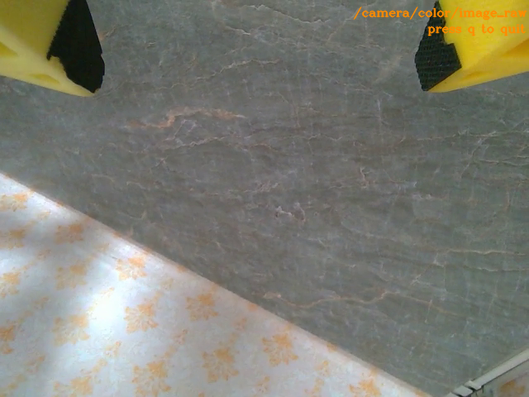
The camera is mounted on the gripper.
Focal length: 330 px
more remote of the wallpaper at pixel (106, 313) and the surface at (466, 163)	wallpaper at pixel (106, 313)
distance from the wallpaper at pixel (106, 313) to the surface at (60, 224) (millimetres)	216
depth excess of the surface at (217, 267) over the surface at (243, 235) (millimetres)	74
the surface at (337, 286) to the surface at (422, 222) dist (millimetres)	151
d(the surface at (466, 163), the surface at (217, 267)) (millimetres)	376
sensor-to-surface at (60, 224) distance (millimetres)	603
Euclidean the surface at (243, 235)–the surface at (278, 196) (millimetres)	97
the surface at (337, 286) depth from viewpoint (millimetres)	419
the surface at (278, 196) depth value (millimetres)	374
